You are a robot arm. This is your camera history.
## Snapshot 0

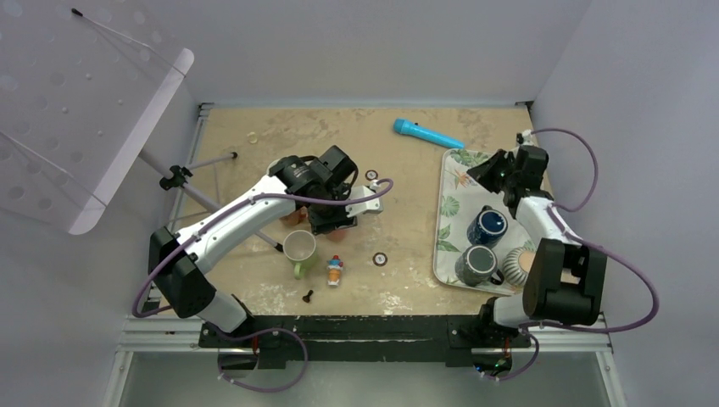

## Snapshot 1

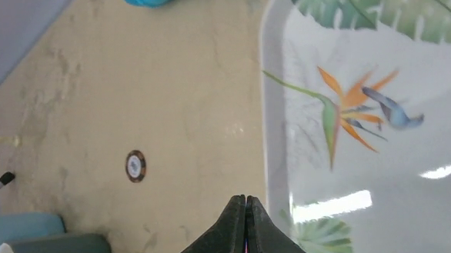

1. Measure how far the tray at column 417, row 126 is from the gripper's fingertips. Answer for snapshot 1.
about 12.8cm
